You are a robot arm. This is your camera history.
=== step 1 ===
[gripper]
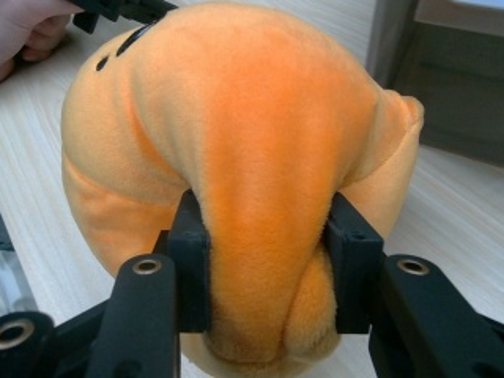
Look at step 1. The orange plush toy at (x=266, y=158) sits 3 in from the camera.
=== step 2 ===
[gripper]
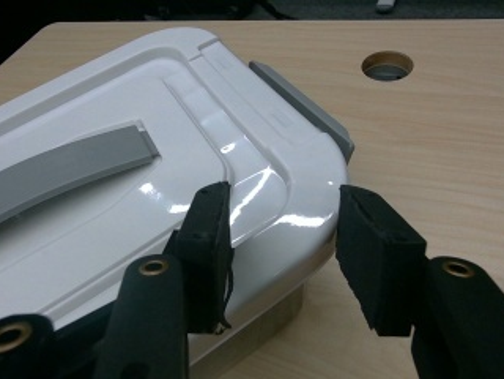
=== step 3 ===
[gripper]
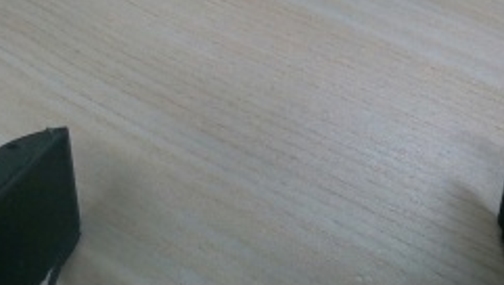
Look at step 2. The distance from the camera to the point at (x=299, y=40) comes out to 16 in.
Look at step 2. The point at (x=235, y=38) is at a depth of 17 in.
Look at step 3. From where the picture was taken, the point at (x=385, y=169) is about 4 in away.
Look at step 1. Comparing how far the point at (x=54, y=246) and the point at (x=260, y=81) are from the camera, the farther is the point at (x=54, y=246).
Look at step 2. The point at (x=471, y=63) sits 13 in from the camera.
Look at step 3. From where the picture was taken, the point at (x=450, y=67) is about 5 in away.
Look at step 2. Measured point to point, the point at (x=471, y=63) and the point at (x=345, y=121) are 6 in apart.
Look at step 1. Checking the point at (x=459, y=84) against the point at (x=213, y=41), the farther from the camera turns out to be the point at (x=459, y=84).
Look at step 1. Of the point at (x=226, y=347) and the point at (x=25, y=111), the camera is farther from the point at (x=25, y=111).
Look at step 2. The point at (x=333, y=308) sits 9 in from the camera.
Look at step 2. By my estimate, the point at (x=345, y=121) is 12 in from the camera.
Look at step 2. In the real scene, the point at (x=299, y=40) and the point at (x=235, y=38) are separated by 3 in, point to point.
